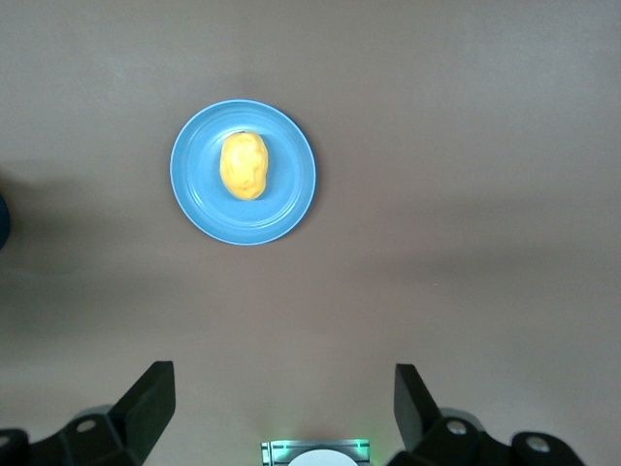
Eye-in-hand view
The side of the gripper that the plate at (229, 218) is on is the left.
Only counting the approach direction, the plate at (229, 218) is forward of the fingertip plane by 39 cm.
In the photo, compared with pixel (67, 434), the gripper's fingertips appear higher.
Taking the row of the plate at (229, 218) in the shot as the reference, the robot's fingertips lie below it.
